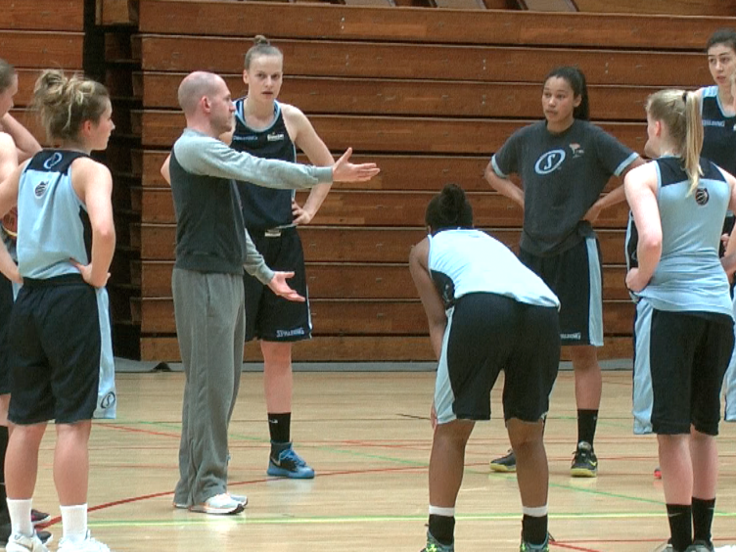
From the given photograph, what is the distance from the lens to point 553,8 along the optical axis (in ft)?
85.2

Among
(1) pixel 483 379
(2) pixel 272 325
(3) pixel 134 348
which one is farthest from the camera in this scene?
(3) pixel 134 348

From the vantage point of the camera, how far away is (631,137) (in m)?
25.7

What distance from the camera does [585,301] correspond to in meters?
13.6

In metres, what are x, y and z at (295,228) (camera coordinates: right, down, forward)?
(-0.31, -0.20, 13.16)

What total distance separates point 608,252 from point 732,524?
48.2ft

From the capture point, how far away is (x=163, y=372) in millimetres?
23375

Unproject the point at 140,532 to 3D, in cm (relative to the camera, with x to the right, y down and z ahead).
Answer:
(-76, 86, 1057)

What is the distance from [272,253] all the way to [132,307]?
11.3 m

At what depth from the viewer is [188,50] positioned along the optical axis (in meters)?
24.0

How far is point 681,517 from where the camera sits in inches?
360

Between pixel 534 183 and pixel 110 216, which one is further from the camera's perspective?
pixel 534 183

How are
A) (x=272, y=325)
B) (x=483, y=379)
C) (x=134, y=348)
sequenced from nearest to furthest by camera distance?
1. (x=483, y=379)
2. (x=272, y=325)
3. (x=134, y=348)

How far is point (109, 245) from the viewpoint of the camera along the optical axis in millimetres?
9031

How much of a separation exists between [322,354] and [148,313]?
163 cm

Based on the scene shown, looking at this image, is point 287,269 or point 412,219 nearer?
point 287,269

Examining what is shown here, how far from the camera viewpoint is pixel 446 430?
911 centimetres

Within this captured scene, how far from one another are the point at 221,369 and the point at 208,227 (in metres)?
0.54

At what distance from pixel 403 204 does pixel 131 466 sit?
11.5 meters

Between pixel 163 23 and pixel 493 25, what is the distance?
2882mm

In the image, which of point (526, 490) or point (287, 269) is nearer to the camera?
point (526, 490)

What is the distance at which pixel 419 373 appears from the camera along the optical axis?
24.2 metres

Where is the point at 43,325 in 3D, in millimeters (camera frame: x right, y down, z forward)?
(-943, 144, 9153)
